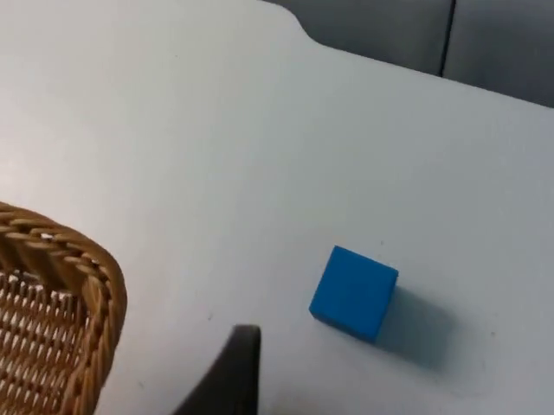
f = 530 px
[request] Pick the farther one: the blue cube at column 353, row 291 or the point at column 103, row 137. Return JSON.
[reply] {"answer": "point at column 103, row 137"}
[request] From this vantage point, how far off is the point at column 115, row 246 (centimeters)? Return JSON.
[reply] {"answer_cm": 45.3}
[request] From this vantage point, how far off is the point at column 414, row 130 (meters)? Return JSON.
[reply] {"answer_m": 0.447}
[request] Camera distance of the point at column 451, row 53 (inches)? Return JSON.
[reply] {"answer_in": 20.9}
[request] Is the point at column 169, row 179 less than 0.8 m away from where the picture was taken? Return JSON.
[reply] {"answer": true}
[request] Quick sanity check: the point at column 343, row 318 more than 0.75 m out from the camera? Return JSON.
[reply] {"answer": false}
